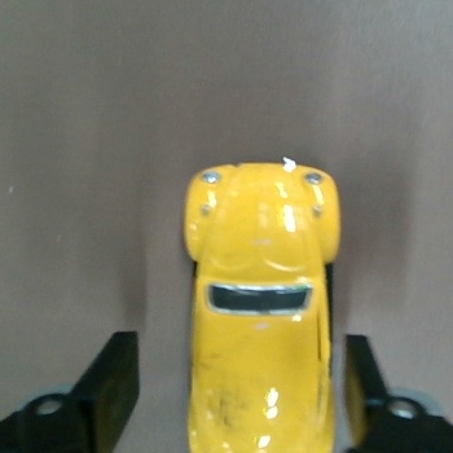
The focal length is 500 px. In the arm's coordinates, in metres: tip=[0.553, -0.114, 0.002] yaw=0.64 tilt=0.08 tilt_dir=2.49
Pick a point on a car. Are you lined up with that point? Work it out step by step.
Car: pixel (260, 315)
Going straight down, the gripper lands at: (244, 356)
Gap right in the image ≈ 0.007 m
Gap up in the image ≈ 0.022 m
Image right, in the arm's axes = (cos(yaw), sin(yaw)) = (cos(0.64), sin(0.64)) = (0.802, 0.597)
Image up, in the arm's axes = (-sin(yaw), cos(yaw)) = (-0.597, 0.802)
Move = gap right * image right + gap up * image up = 0.007 * (0.802, 0.597) + 0.022 * (-0.597, 0.802) = (-0.008, 0.022) m
New position = tip + move = (0.553, -0.114) + (-0.008, 0.022) = (0.545, -0.092) m
Length of the move = sqrt((-0.008)^2 + 0.022^2) = 0.023 m
Lined up (within 0.02 m)? 0.023 >= 0.02, so no
